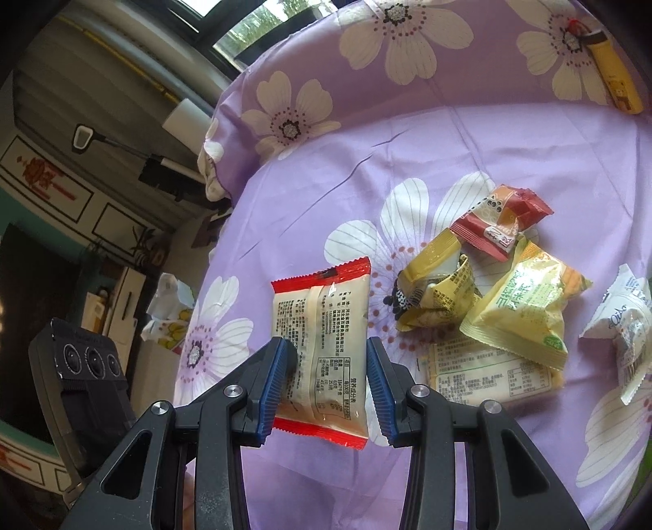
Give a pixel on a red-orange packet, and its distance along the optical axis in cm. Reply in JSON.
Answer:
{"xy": [501, 220], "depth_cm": 16.7}

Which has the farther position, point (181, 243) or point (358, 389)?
point (181, 243)

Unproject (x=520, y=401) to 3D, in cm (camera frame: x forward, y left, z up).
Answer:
(11.5, -13.1, -8.2)

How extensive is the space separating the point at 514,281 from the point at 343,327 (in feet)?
0.40

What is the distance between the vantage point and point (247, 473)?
0.677 feet

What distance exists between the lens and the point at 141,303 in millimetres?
1587

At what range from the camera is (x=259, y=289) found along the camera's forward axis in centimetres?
31.1

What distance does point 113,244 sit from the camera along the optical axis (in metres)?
1.58

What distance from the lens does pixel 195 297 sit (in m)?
0.83

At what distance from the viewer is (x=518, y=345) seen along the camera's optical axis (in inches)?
4.82

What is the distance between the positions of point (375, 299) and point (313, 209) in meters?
0.16

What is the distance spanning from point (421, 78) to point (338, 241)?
1.022 ft

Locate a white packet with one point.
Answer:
(624, 330)

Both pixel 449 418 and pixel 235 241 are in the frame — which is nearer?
pixel 449 418

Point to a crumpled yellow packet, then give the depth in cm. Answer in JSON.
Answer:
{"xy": [436, 298], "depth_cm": 14.5}

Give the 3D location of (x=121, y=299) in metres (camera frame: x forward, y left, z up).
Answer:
(1.453, 1.541, -0.155)

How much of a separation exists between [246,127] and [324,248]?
1.321ft

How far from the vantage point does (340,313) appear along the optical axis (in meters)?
0.12

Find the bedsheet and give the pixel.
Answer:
[530, 155]

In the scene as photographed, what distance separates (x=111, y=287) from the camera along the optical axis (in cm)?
149.0

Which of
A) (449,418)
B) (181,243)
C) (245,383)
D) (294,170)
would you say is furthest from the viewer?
(181,243)

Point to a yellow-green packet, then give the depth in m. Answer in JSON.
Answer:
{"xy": [526, 314], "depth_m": 0.115}
